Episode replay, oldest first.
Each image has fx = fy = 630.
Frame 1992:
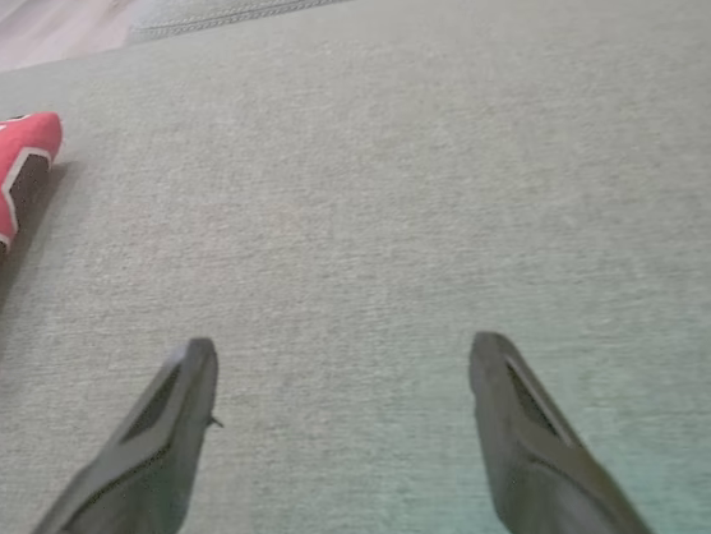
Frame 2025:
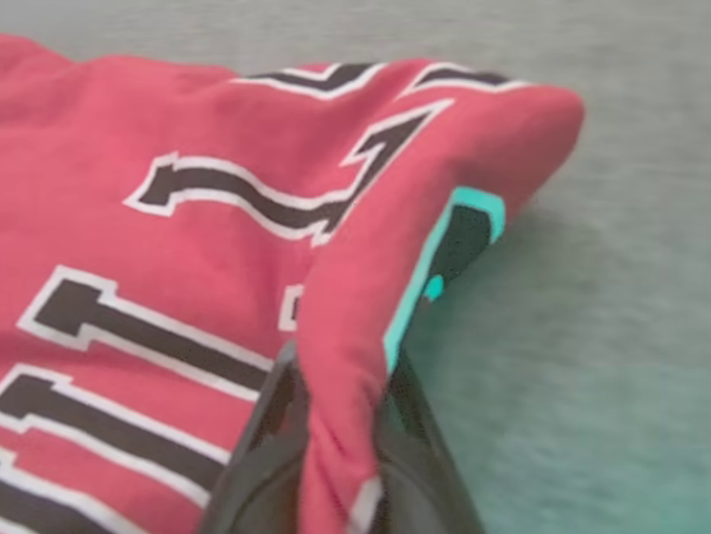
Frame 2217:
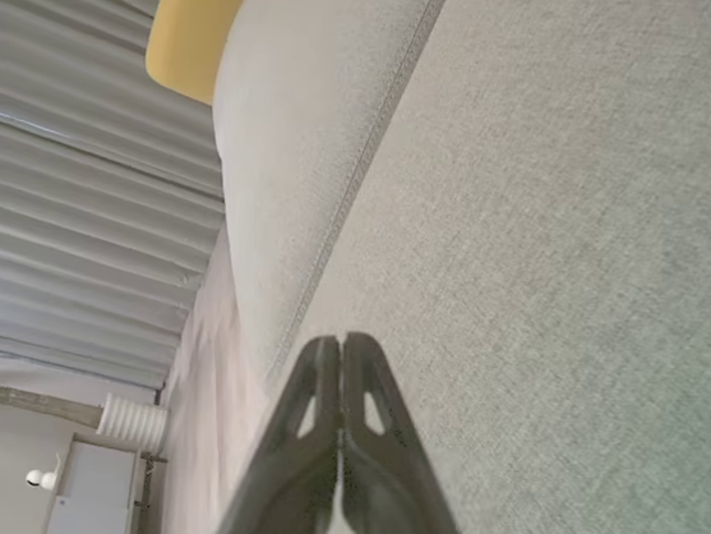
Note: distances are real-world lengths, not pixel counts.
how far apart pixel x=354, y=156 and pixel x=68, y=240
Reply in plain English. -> Approximately 139.1 inches.
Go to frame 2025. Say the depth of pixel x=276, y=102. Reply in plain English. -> 4.9 inches or so.
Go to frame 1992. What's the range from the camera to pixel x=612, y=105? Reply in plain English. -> Approximately 8.8 inches.
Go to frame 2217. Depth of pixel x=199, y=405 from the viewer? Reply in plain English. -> The camera is 108.3 inches from pixel x=199, y=405.
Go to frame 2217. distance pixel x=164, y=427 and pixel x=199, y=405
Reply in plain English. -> I get 32.0 inches.
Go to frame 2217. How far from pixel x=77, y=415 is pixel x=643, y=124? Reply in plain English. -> Around 143.4 inches.
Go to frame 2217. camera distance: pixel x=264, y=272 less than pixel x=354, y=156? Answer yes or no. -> no
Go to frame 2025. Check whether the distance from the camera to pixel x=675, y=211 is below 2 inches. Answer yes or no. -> no
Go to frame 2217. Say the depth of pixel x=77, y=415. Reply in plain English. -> Depth: 131.6 inches.
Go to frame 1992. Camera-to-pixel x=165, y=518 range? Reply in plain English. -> About 3.2 inches from the camera.
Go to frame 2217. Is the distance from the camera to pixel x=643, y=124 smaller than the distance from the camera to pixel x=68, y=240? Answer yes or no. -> yes
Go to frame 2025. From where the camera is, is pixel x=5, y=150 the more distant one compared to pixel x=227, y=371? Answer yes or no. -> yes
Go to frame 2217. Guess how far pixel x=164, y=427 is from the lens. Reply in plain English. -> About 134.6 inches from the camera.
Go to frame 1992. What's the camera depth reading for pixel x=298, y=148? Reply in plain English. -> It's 9.1 inches away.
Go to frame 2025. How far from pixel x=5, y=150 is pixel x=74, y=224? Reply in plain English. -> Close to 1.4 inches.
